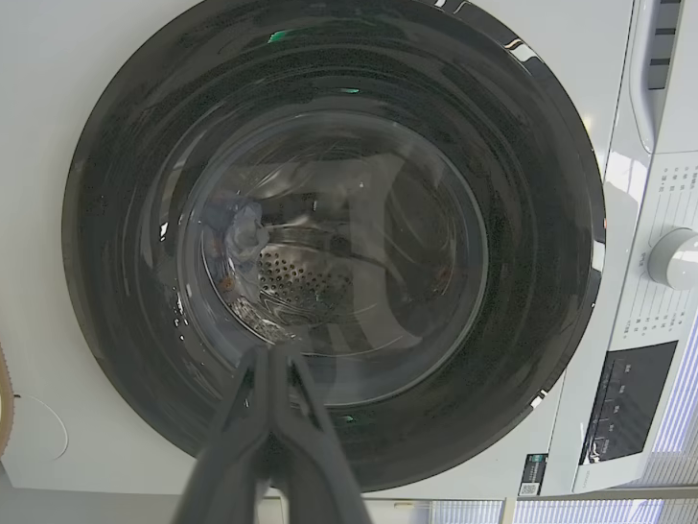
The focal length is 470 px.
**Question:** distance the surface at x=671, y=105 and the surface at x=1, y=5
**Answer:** around 51.5 cm

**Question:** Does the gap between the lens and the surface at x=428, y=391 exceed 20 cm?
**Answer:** yes

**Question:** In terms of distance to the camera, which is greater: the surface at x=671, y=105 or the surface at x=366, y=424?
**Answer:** the surface at x=366, y=424

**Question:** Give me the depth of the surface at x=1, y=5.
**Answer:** around 31.5 cm

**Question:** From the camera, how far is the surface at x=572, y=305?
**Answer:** around 40.6 cm

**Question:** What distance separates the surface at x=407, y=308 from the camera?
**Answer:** around 46.0 cm

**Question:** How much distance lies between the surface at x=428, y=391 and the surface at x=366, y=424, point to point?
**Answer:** around 6.8 cm

